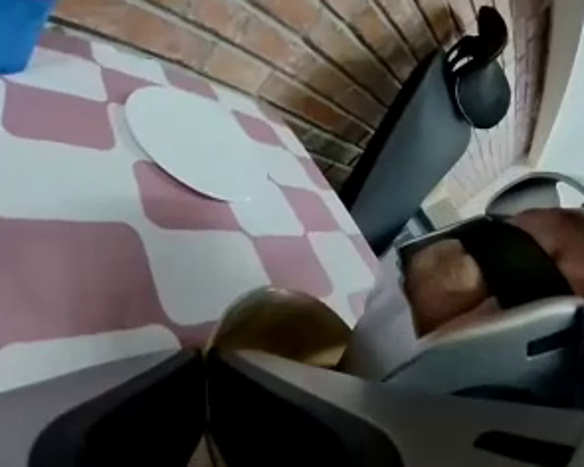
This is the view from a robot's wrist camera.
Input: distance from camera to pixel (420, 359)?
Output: About 0.089 m
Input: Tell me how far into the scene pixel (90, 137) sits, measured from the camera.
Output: About 0.176 m
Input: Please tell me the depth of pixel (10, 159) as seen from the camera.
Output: About 0.121 m
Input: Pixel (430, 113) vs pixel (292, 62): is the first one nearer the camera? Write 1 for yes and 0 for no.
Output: 0
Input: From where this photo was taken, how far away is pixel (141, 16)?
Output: About 0.263 m
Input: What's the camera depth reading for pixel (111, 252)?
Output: About 0.145 m
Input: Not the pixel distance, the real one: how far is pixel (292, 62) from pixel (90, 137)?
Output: About 0.373 m
